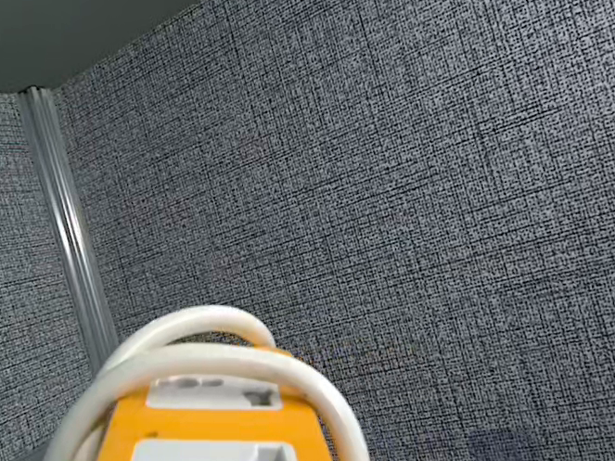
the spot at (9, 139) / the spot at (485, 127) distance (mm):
617
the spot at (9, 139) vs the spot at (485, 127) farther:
spot at (9, 139)
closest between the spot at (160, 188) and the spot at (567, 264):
spot at (567, 264)
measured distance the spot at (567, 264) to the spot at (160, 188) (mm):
486
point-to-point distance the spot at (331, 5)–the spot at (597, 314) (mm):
417
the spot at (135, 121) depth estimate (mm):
831
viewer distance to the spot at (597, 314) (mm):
681
